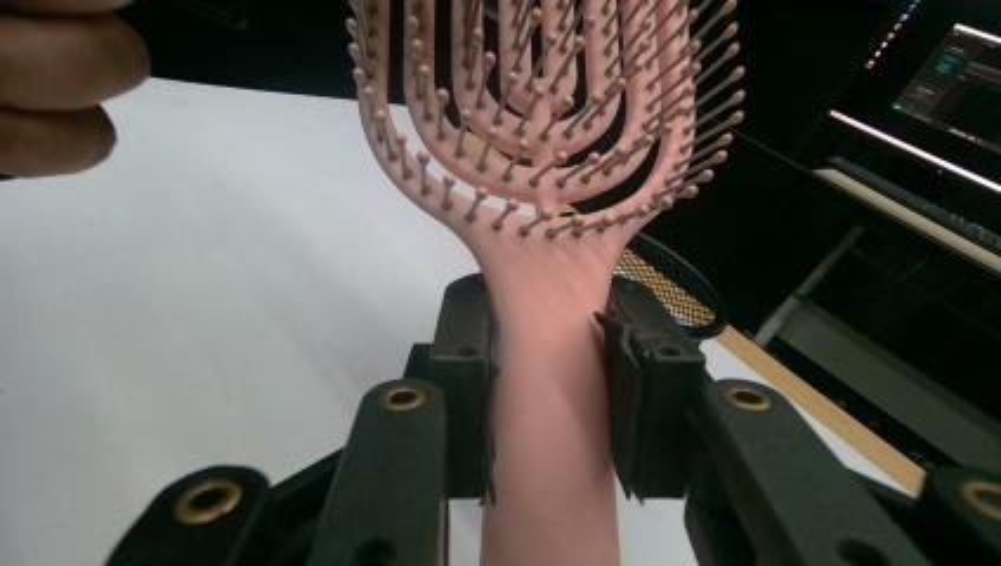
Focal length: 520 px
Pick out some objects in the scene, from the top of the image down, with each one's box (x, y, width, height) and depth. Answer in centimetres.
computer monitor: [829, 0, 172, 196]; 124.4 cm
black keyboard: [829, 156, 172, 99]; 117.1 cm
black mesh basket: [616, 233, 111, 107]; 24.5 cm

